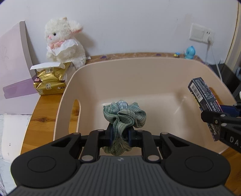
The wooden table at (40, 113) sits 28.5 centimetres from the camera.
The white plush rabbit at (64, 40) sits 32.4 centimetres from the camera.
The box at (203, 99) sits 14.1 centimetres from the camera.
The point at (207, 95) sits 13.9 centimetres from the camera.
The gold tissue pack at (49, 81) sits 30.6 centimetres from the camera.
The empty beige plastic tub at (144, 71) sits 24.1 centimetres from the camera.
